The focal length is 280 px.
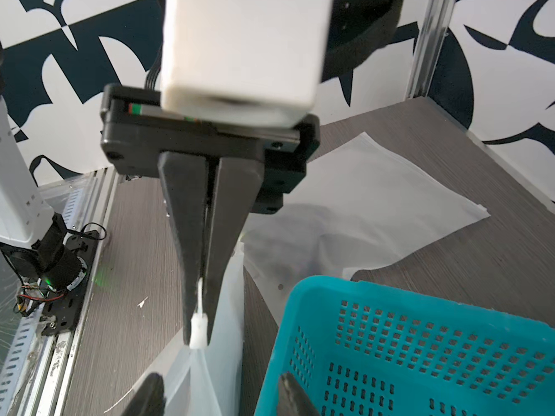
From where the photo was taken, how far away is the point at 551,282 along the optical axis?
39.6 centimetres

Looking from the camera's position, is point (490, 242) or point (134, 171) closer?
point (134, 171)

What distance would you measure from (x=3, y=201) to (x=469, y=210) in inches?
24.68

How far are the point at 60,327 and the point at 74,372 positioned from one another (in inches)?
3.03

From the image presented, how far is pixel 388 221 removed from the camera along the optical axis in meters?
0.467

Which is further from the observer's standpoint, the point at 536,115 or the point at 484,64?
the point at 484,64

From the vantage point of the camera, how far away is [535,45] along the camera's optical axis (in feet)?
1.561

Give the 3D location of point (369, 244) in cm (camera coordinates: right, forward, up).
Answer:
(12.7, 42.9, -5.0)

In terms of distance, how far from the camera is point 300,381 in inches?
11.43

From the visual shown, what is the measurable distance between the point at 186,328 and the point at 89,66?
0.600 meters

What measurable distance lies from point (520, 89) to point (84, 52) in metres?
0.736

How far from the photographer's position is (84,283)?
1.426 feet

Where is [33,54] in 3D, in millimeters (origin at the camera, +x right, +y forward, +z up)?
(-465, 472, 275)

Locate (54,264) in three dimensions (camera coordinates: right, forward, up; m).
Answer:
(-0.362, 0.391, -0.085)

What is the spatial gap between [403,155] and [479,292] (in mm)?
258

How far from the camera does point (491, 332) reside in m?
0.262

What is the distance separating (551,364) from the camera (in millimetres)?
260

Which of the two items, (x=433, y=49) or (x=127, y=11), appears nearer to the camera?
(x=127, y=11)

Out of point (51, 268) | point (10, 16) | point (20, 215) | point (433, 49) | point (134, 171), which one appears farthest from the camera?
point (433, 49)

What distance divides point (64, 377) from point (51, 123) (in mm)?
497

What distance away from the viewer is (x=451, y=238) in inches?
17.65

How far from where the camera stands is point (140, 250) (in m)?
0.481

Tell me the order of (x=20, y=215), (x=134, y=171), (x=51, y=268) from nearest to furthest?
(x=134, y=171) → (x=20, y=215) → (x=51, y=268)
